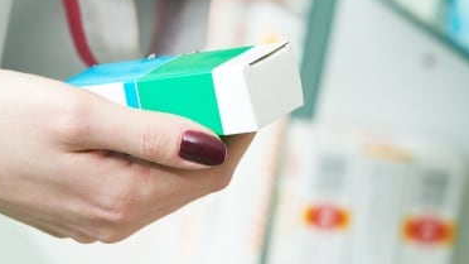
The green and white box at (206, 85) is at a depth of 69 cm.
